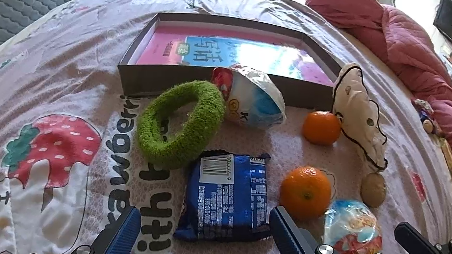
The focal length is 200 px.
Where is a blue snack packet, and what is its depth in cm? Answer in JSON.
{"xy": [225, 200], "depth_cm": 12.2}
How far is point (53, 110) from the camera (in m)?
0.171
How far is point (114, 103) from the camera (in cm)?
18.8
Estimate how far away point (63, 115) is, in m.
0.168
